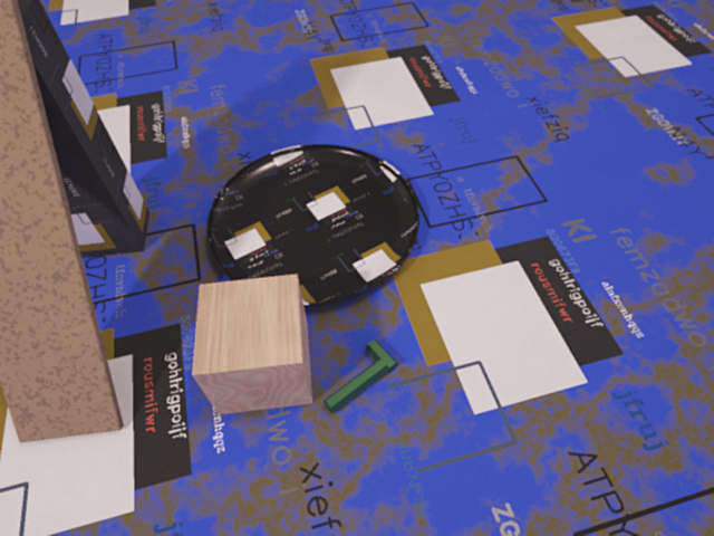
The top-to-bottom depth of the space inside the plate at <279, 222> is 0.3 in.
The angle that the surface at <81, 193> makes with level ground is 90°.
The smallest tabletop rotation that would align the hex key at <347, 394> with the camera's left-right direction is 38°.
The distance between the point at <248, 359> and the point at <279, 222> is 5.1 in.
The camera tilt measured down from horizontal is 54°.
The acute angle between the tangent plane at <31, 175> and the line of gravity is 38°.
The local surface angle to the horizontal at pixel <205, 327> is 0°.
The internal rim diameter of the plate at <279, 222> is 5.3 in.
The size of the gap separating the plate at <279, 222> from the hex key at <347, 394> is 1.1 in.
